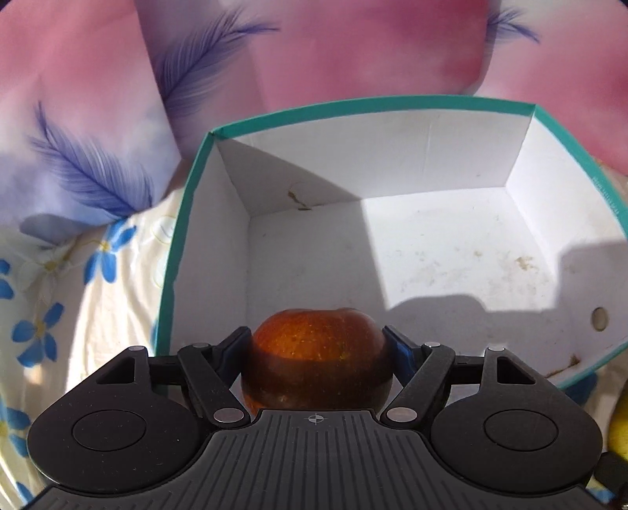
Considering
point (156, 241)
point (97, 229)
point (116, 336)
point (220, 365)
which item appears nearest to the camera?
point (220, 365)

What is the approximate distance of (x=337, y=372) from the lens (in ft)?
0.33

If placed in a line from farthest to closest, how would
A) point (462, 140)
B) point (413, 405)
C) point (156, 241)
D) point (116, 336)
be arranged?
point (156, 241)
point (116, 336)
point (462, 140)
point (413, 405)

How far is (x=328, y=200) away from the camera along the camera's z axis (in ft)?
0.90

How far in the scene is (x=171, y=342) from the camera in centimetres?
12.5

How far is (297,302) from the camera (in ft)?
0.75

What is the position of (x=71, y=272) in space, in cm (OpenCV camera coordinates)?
(-32.4, 1.7, 29.3)

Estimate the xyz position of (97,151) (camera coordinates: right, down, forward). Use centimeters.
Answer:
(-24.2, -12.1, 24.6)

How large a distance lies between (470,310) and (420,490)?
7.67 inches

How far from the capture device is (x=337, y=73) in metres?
0.29

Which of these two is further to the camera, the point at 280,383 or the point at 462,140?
the point at 462,140

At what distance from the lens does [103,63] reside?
181 millimetres

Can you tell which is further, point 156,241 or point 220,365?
point 156,241

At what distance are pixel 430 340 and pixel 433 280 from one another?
5.0 centimetres

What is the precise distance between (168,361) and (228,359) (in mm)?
25

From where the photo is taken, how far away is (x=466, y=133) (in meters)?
0.21

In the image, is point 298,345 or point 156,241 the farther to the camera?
point 156,241

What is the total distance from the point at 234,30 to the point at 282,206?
201 millimetres

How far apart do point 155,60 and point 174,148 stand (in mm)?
106

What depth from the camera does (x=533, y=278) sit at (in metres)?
0.21

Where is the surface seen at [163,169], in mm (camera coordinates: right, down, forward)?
(-171, -102, 292)

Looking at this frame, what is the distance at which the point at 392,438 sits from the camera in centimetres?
5.2

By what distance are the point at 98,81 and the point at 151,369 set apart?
0.29m
